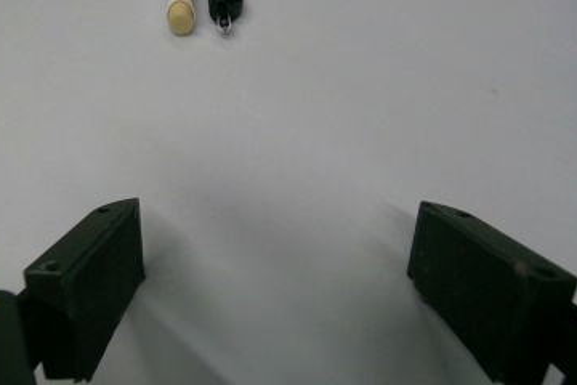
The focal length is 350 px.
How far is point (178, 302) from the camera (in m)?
0.099
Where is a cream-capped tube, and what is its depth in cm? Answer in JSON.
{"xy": [181, 28], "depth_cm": 14.8}
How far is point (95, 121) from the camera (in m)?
0.130
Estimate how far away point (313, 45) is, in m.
0.151
